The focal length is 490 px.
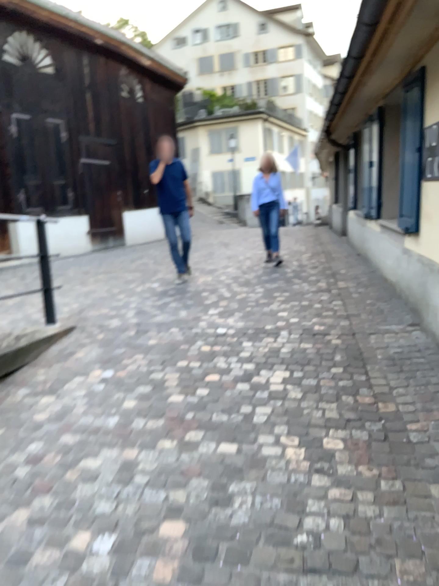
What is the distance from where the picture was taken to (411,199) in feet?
13.4

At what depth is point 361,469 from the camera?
220cm

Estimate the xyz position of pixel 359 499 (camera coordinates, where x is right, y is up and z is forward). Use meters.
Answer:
(0.58, -0.87, 2.02)

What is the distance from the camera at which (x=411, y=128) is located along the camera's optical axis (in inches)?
159

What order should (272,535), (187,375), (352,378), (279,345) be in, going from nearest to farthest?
(272,535) → (352,378) → (187,375) → (279,345)

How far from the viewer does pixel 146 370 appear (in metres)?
3.43

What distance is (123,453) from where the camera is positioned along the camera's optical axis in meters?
2.45

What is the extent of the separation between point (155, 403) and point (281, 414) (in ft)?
2.50

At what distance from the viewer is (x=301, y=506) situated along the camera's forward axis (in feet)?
6.56

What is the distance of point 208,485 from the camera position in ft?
7.11

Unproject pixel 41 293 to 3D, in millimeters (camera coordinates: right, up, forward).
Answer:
(-1602, -58, 4449)

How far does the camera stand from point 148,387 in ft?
10.4

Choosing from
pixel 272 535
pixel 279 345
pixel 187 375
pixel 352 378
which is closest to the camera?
pixel 272 535

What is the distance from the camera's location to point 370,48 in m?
3.73

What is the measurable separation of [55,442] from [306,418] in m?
1.34

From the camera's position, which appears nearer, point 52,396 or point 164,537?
point 164,537

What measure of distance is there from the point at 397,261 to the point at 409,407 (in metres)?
2.27

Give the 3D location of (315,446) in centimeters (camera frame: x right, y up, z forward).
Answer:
(47, -78, 240)

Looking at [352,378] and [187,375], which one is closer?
[352,378]

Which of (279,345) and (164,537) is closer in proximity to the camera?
(164,537)

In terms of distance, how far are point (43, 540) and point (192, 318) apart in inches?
109

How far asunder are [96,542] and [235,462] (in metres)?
0.72

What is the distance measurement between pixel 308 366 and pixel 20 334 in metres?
2.46
